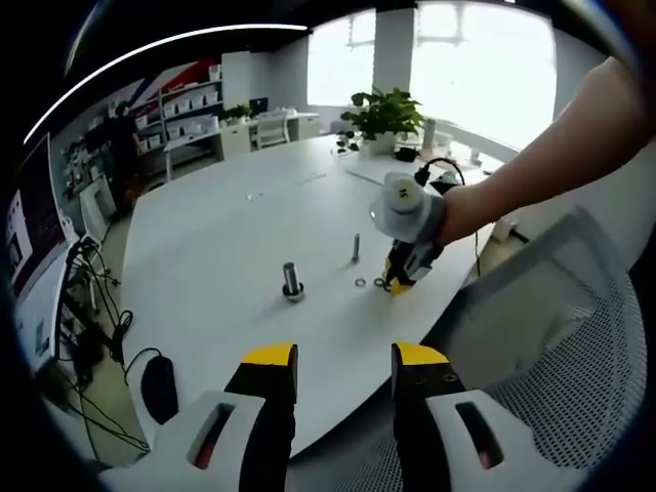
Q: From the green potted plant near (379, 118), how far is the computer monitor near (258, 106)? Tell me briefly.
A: Somewhere around 3.743 metres.
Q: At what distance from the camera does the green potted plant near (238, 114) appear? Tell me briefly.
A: Depth: 2.767 metres.
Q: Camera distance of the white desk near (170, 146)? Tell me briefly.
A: Somewhere near 2.136 metres.
